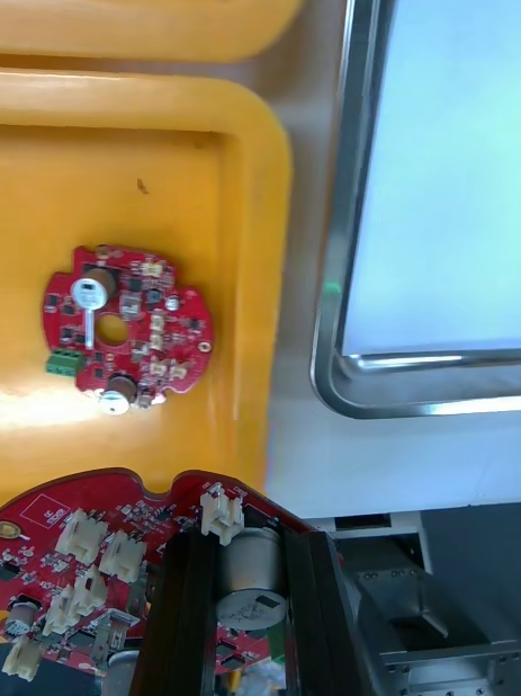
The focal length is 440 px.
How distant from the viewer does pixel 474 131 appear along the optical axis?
20.9cm

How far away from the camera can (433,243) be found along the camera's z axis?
0.237 metres

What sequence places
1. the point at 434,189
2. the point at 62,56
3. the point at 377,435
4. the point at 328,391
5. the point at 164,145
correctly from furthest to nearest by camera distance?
the point at 377,435 → the point at 328,391 → the point at 434,189 → the point at 164,145 → the point at 62,56

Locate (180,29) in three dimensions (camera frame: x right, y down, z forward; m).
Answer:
(-0.023, -0.091, 0.123)

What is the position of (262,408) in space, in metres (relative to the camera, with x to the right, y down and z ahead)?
(0.001, 0.027, 0.200)

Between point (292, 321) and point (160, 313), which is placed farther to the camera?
point (292, 321)

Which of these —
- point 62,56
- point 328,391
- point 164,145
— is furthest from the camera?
point 328,391

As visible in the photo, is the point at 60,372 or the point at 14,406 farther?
the point at 14,406

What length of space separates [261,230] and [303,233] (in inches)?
3.06

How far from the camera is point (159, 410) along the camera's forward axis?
10.78 inches

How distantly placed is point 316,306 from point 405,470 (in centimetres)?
18.1

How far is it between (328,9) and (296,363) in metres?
0.177

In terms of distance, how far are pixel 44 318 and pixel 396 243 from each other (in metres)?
0.190

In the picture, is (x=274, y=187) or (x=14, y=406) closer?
(x=274, y=187)

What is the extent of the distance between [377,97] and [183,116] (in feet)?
0.350

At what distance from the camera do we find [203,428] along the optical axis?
11.28 inches

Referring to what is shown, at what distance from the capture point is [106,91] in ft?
0.420

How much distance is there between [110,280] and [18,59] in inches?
4.01

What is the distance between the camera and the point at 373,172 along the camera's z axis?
0.701ft

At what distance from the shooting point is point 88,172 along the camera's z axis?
0.651 feet

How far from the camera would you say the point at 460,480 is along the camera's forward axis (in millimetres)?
354

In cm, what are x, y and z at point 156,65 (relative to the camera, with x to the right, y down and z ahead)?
(-3.5, -9.4, 14.3)

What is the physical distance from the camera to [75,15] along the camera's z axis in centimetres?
11.8
